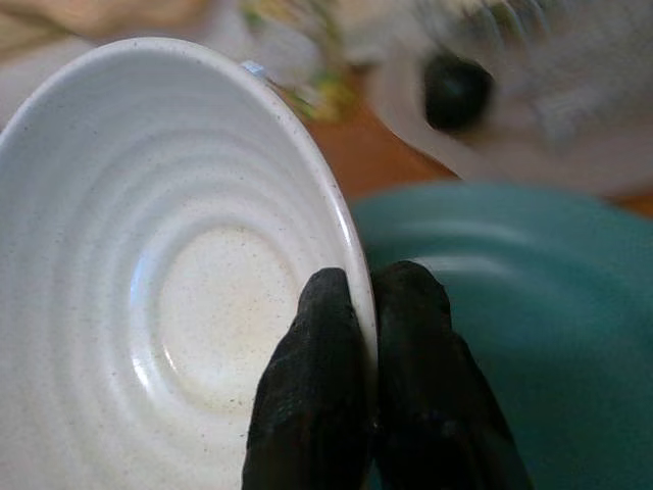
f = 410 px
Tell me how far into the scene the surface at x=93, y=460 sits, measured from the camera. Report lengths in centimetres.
I'd say 14.5 centimetres.
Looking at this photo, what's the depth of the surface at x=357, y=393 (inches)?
It's about 2.4 inches away.
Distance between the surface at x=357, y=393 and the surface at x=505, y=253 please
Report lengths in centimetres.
Approximately 16.1 centimetres.
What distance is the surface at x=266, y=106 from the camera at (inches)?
The surface at x=266, y=106 sits about 3.2 inches away.
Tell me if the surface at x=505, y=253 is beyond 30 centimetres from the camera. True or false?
false
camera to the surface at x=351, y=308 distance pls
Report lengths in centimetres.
Close to 7.2 centimetres.
